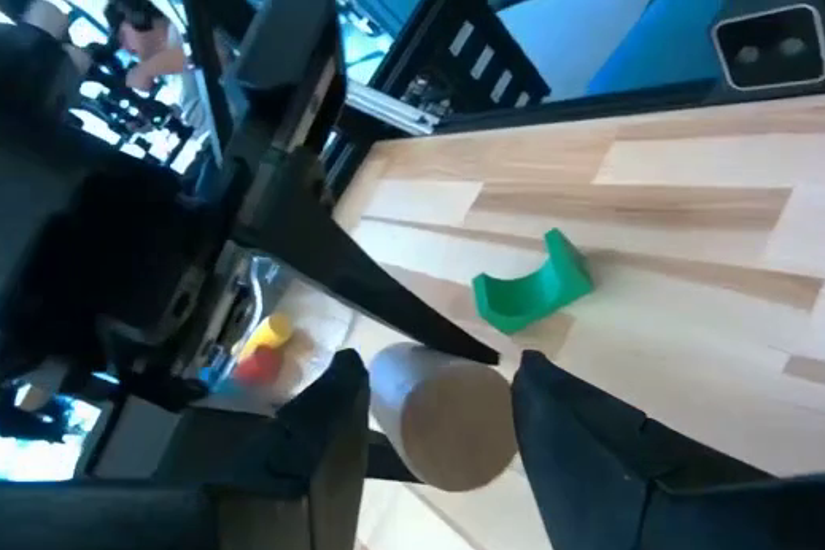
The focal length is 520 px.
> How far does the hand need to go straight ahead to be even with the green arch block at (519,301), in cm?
~18.8 cm
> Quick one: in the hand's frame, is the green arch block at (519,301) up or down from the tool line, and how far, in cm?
down 5.5 cm
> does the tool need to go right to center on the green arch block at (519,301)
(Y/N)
Y
